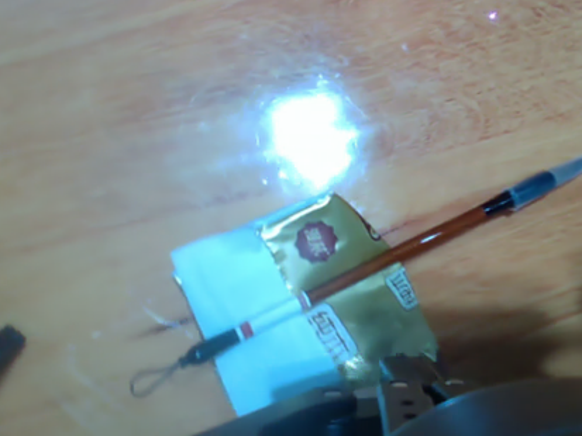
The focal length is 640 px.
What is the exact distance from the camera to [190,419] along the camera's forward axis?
0.346 m

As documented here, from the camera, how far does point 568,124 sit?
33.4 cm

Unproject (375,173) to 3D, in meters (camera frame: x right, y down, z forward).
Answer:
(0.045, -0.024, 0.341)

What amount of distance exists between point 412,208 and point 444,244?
2.5 centimetres

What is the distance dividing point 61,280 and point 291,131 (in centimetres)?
15.0

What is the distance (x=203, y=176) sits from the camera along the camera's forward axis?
1.138 feet

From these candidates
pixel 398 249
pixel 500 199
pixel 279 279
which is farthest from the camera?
pixel 398 249

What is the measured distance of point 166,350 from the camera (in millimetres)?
347

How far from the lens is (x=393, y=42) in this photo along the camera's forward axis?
34.1 cm

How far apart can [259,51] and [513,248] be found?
171 mm

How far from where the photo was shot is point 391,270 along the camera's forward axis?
0.981 feet

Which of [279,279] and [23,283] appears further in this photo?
[23,283]

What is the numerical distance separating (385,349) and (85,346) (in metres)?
0.168

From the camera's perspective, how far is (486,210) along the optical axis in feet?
1.018

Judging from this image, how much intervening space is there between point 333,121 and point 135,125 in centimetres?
10.8

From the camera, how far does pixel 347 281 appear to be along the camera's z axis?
290 millimetres

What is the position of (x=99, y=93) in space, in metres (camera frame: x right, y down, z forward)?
(-0.105, -0.068, 0.352)

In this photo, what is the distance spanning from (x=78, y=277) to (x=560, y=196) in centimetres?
26.2

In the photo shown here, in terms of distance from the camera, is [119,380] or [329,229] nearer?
[329,229]

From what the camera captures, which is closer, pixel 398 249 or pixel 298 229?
pixel 298 229

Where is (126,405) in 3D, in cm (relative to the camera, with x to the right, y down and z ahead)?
(-9.0, 10.3, 34.9)

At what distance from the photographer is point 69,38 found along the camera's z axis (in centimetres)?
35.3

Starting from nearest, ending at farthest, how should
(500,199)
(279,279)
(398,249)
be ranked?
(279,279), (500,199), (398,249)
